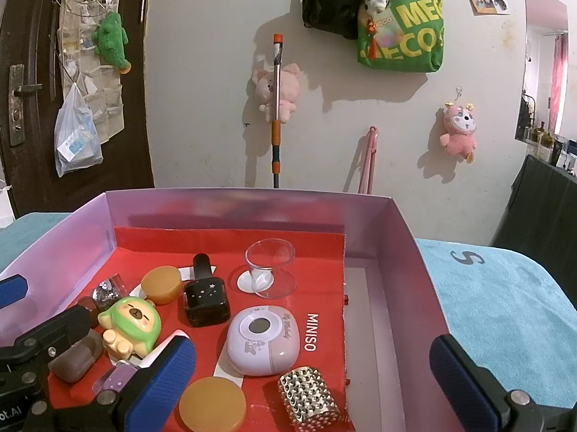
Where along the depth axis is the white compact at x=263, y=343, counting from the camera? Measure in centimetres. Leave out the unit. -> 15.8
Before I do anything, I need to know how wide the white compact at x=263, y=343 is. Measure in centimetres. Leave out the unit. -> 4.4
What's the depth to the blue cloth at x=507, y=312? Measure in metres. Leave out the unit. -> 0.218
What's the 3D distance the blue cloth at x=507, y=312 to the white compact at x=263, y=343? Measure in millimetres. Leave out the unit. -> 222
